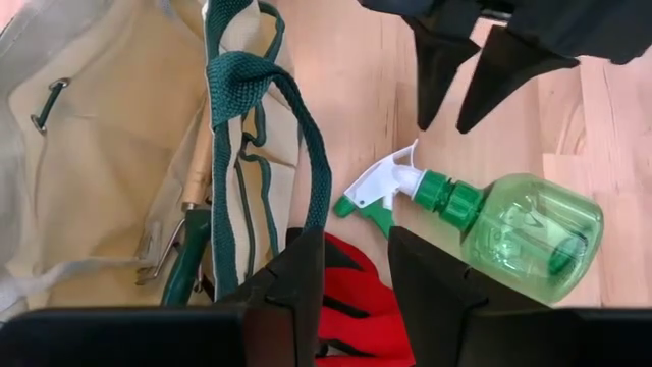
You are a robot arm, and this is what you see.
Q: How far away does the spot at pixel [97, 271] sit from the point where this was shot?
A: 180 mm
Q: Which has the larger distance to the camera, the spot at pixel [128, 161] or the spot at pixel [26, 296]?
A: the spot at pixel [128, 161]
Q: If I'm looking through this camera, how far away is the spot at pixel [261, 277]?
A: 71 mm
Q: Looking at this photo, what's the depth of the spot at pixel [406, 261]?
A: 86 mm
